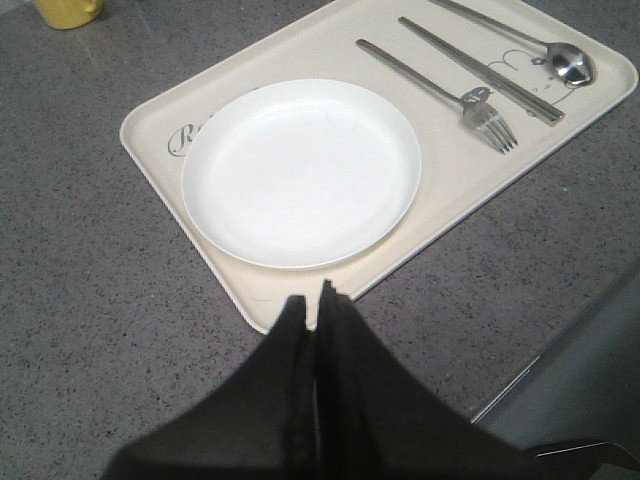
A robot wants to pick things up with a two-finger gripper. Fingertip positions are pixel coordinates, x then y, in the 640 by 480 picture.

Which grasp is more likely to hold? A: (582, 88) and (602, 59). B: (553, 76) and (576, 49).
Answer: B

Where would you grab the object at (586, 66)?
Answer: [[526, 56], [610, 68]]

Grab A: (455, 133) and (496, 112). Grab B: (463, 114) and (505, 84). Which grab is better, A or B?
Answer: A

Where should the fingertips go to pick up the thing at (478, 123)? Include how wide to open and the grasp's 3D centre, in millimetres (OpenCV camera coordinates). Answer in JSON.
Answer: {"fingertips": [[460, 141], [505, 115]], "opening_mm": 46, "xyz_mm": [130, -71, 395]}

